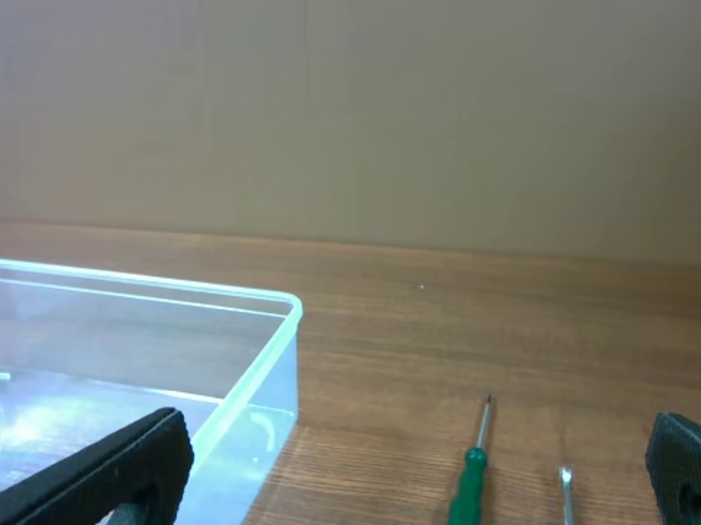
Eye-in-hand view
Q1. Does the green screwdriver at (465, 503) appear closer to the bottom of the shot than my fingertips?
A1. yes

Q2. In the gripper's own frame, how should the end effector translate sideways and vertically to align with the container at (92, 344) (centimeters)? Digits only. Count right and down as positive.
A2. (-26, 14)

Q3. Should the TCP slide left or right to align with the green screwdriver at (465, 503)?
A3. right

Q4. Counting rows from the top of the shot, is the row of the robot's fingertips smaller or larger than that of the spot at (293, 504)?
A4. smaller

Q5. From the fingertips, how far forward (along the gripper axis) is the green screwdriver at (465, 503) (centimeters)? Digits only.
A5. 13

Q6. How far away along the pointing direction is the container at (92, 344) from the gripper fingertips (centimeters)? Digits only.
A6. 23

